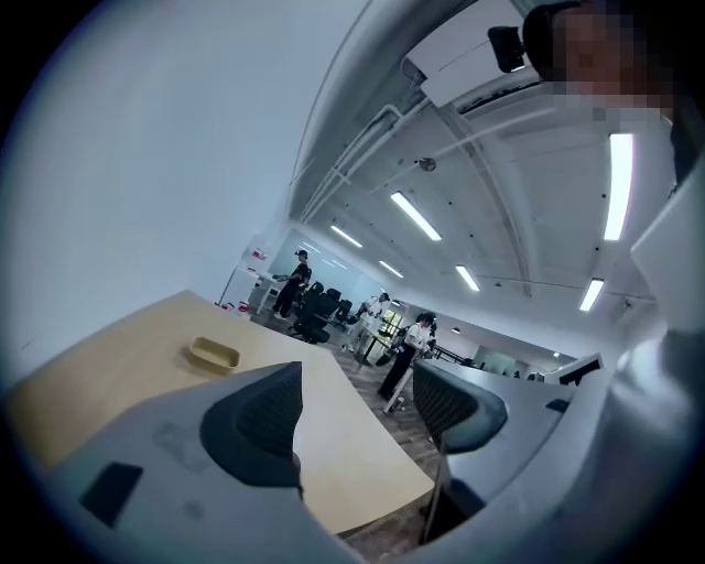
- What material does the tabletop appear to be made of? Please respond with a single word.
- Wood
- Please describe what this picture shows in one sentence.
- A tilted wide-angle view from a gripper shows its two jaws above a table holding a small shallow container, with several people standing in a large, brightly lit room beyond.
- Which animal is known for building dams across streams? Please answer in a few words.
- The beaver
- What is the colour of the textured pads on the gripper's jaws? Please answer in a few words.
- Black or dark grey
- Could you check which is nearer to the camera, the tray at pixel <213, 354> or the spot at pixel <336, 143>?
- the tray at pixel <213, 354>
